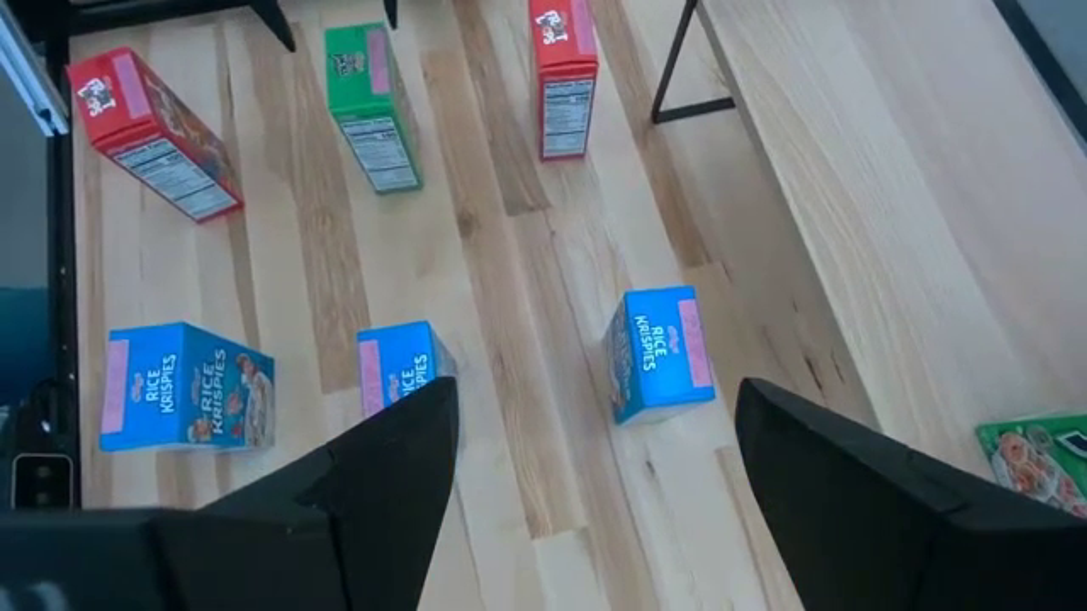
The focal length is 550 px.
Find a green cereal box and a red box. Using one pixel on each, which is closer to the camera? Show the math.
Green cereal box: pixel (1036, 447), depth ≈ 25.8 cm
Red box: pixel (564, 43), depth ≈ 39.1 cm
Comparison: 25.8 < 39.1
Closer to the camera: green cereal box
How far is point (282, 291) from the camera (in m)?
0.461
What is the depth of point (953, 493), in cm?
6.2
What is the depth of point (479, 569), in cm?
40.4
